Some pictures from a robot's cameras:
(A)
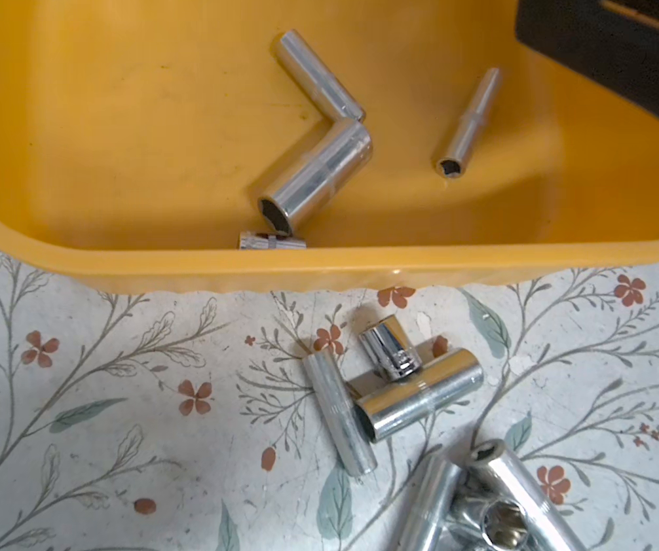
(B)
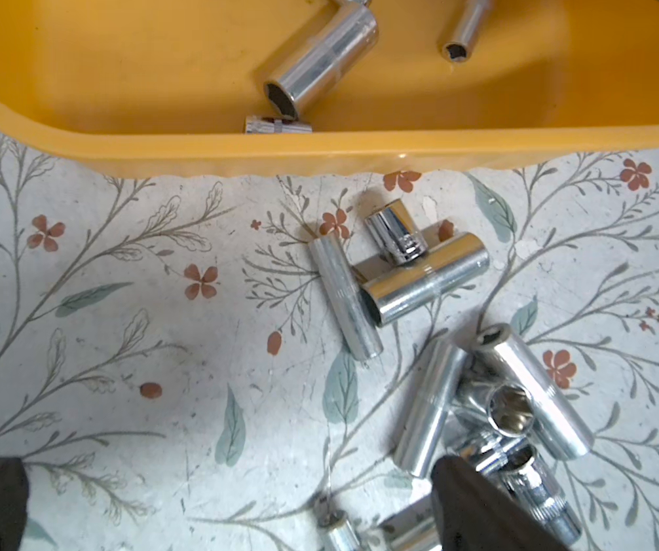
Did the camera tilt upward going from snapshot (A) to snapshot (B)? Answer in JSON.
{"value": "no"}
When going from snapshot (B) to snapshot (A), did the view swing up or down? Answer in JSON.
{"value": "up"}
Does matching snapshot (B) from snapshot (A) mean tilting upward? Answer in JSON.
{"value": "no"}
